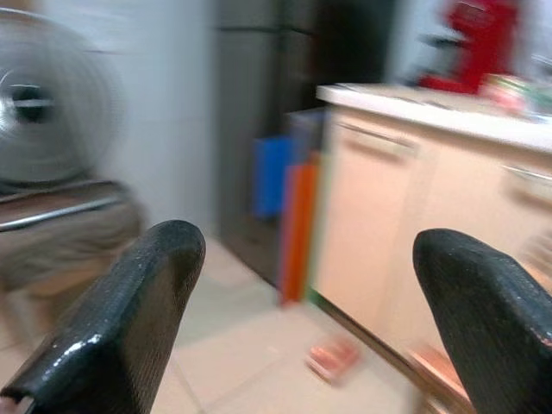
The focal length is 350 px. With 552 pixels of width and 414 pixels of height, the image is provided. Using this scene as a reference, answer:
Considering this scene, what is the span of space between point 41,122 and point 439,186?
1.06 meters

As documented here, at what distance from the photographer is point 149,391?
7.1cm

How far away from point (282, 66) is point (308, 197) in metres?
0.37

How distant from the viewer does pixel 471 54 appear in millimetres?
889

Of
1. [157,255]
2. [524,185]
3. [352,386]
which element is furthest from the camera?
[352,386]

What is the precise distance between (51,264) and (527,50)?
1.33 metres

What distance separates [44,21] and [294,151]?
2.449 feet

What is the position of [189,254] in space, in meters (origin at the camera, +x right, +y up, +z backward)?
(-0.023, -0.012, -0.090)

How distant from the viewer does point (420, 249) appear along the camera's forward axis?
9.9 cm

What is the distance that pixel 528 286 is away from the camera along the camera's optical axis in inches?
2.60

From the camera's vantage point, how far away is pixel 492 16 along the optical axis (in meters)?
0.84

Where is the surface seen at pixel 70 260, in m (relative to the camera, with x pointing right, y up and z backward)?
(-0.570, -0.147, -0.951)

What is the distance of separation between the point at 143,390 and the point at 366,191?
2.922 ft

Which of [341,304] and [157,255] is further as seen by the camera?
[341,304]

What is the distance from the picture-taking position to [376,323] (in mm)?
1010

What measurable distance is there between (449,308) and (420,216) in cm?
81.3

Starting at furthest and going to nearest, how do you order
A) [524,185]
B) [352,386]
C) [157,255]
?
[352,386] → [524,185] → [157,255]

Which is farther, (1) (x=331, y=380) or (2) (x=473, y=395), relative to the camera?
(1) (x=331, y=380)

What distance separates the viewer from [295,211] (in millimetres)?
998

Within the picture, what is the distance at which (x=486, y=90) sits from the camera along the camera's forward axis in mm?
865

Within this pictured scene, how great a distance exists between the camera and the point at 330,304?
3.775ft

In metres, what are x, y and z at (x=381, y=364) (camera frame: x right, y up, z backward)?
(0.296, -0.451, -0.998)

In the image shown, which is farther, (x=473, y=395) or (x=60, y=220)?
(x=60, y=220)
